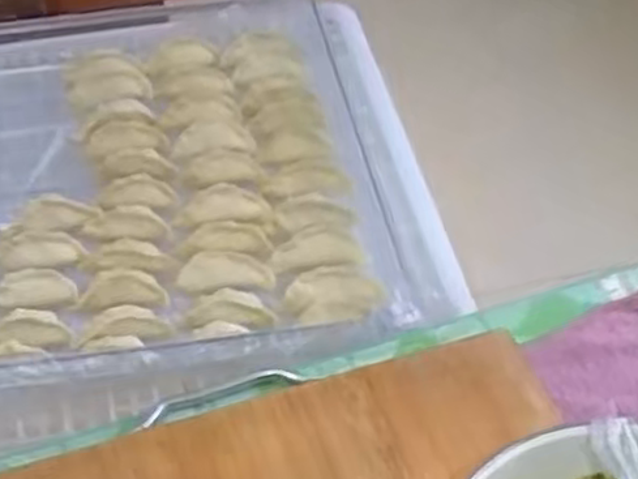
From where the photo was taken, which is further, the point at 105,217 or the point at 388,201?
the point at 388,201

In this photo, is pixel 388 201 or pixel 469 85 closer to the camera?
pixel 388 201

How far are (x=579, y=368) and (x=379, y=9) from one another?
3.641 ft

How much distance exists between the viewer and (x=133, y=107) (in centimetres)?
77.0

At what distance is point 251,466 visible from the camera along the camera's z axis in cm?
47.9

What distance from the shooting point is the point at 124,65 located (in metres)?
0.783

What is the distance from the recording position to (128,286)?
66.0cm

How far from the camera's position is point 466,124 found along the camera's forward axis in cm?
169.2

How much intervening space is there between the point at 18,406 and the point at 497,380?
1.048 ft

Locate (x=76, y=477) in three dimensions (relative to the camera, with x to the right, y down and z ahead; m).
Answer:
(-0.134, 0.131, 0.456)

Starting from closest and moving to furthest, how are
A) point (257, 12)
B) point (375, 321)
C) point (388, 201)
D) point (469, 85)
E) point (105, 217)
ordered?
point (375, 321) < point (105, 217) < point (388, 201) < point (257, 12) < point (469, 85)

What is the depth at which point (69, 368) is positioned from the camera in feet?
1.912

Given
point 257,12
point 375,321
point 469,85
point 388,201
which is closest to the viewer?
point 375,321

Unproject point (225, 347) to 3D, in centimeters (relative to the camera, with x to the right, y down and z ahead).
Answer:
(-6.8, 7.7, 60.7)

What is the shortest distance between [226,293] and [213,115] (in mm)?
198

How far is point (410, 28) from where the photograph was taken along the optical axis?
62.48 inches

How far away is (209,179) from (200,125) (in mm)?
62

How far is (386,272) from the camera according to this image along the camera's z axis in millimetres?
694

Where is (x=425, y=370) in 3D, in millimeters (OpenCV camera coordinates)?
(60, 78, 530)

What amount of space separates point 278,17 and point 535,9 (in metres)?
0.845

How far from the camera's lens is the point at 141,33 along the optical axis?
2.839 feet

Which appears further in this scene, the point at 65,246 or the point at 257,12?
the point at 257,12

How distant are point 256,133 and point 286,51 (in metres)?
0.099
